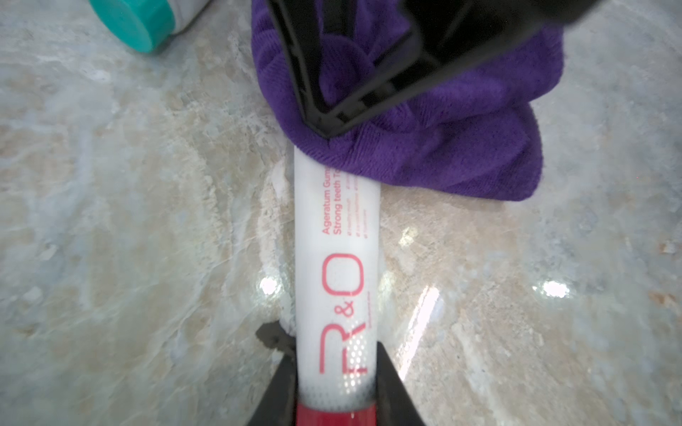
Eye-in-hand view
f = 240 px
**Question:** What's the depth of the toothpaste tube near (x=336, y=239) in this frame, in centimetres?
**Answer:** Roughly 8.5 cm.

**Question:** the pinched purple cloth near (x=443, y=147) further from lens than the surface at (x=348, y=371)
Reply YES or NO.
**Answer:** YES.

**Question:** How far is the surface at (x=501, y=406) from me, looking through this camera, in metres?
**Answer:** Roughly 0.103 m.

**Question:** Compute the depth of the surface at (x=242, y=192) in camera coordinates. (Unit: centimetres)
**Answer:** Roughly 11.3 cm.

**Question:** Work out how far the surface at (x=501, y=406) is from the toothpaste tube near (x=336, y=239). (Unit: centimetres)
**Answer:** Roughly 10.1 cm.

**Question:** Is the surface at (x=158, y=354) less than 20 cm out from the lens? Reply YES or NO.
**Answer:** YES.

